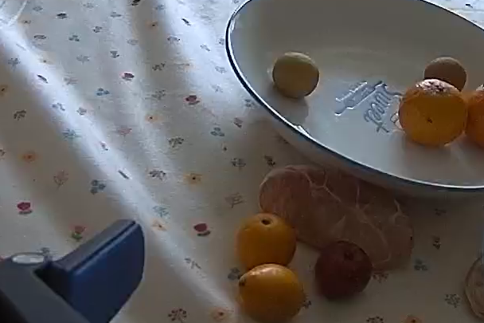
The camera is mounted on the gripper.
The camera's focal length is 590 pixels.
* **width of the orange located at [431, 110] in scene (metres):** 0.040
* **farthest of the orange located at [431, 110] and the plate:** plate
